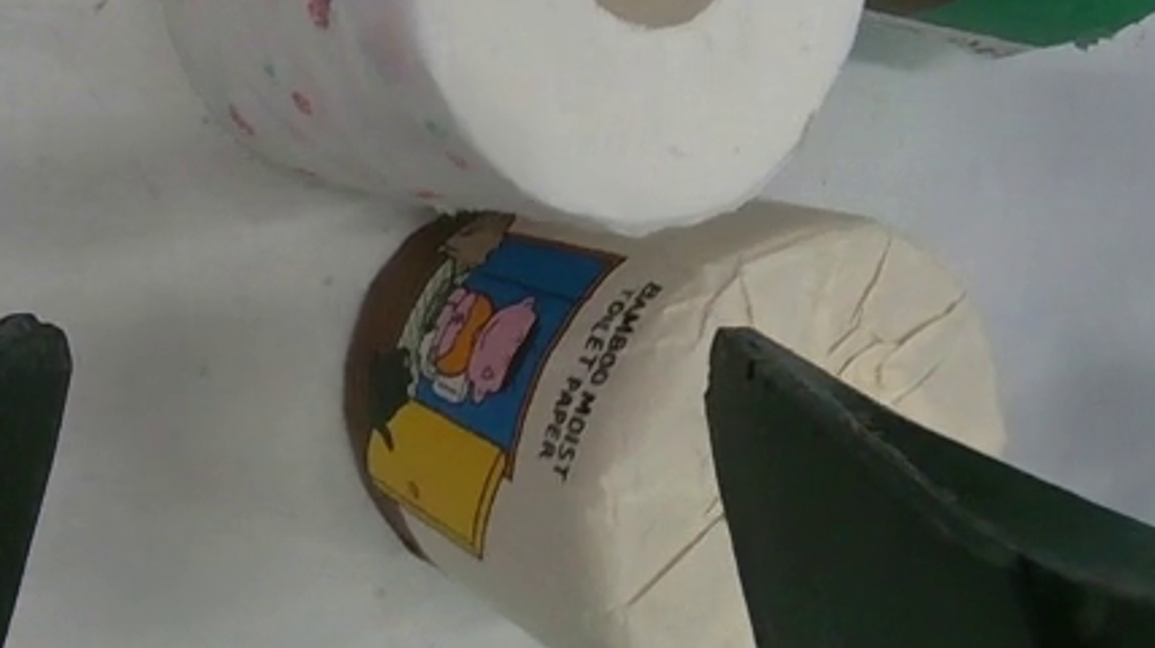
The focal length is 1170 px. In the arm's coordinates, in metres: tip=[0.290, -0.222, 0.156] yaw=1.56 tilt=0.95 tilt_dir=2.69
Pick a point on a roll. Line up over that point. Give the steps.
Roll: pixel (532, 328)
Going straight down, the gripper lands at: (86, 252)
Error right in the picture ≈ 0.073 m
Error up in the picture ≈ -0.012 m
Picture right, in the arm's axes = (cos(yaw), sin(yaw)) = (cos(1.56), sin(1.56)) = (0.011, 1.000)
Picture up, in the arm's axes = (-sin(yaw), cos(yaw)) = (-1.000, 0.011)
Move = error right × picture right + error up × picture up = 0.073 × (0.011, 1.000) + (-0.012) × (-1.000, 0.011) = (0.013, 0.073) m
New position = tip + move = (0.290, -0.222) + (0.013, 0.073) = (0.303, -0.149) m
Length of the move = √(0.013² + 0.073²) = 0.074 m
Lined up before moving (within 0.02 m)? 0.074 ≥ 0.02, so no
